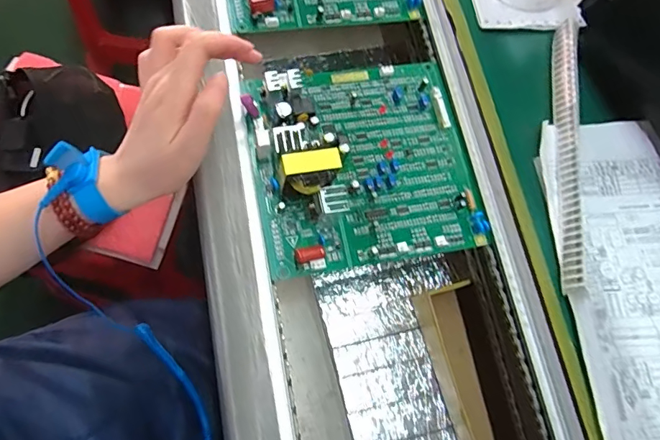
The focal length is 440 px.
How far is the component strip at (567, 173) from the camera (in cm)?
37.4
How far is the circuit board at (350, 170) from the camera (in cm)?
35.7
